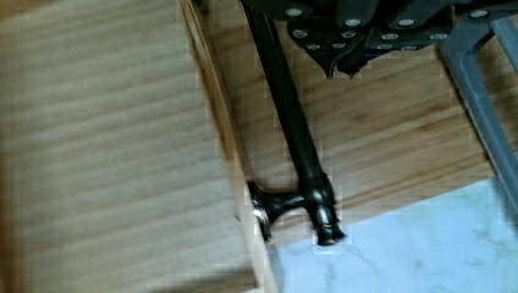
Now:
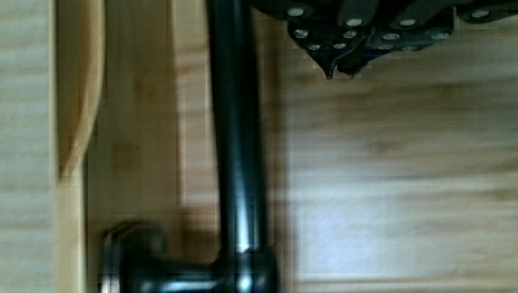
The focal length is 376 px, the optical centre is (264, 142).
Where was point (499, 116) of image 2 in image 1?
[413, 88]
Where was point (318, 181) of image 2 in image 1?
[329, 144]
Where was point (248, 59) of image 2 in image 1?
[288, 85]
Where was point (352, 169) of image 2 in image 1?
[345, 133]
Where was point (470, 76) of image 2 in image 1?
[394, 70]
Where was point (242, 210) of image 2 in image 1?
[305, 159]
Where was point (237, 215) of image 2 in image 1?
[303, 161]
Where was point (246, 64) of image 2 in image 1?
[287, 88]
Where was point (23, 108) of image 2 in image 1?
[136, 144]
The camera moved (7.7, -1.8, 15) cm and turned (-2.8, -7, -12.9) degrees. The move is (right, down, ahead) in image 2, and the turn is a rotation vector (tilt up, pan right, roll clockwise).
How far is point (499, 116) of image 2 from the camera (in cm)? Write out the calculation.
Same point in image 1: (413, 88)
Lens distortion: small
Without the rotation = (413, 88) rotated by (2.8, 7, 12.9) degrees = (481, 108)
Shift in x = 481 − 499 = -18 px
Pixels from centre = 481 − 264 = 217 px
Depth = (focal length × move right − pixels from centre × move ahead) / shift = (376 × 7.7 − 217 × 15) / (-18) = (2895.2 − 3255) / (-18) = -359.8 / (-18) = 20.0 cm
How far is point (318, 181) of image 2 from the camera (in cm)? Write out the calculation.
Same point in image 1: (329, 144)
Lens distortion: small
Without the rotation = (329, 144) rotated by (2.8, 7, 12.9) degrees = (377, 146)
Shift in x = 377 − 318 = 59 px
Pixels from centre = 377 − 264 = 113 px
Depth = (focal length × move right − pixels from centre × move ahead) / shift = (376 × 7.7 − 113 × 15) / 59 = (2895.2 − 1695) / 59 = 1200.2 / 59 = 20.3 cm
